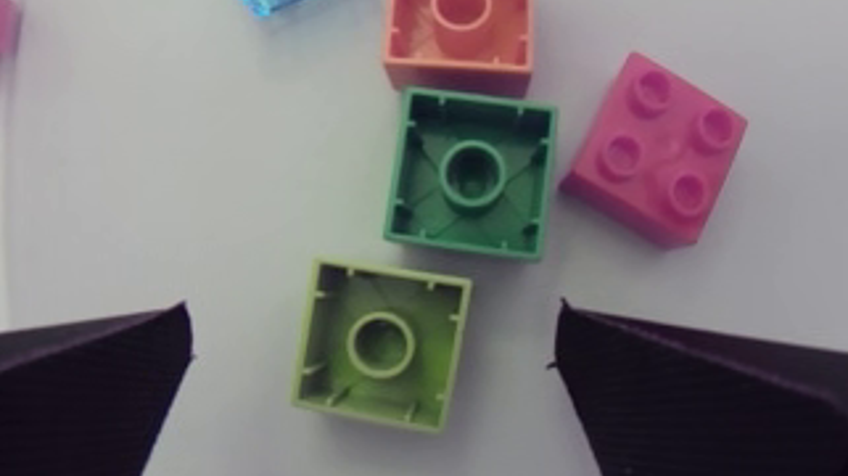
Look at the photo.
Q: What width must the gripper clear to close on the green brick @ [387, 313]? No need to be exact.
A: 0.03 m
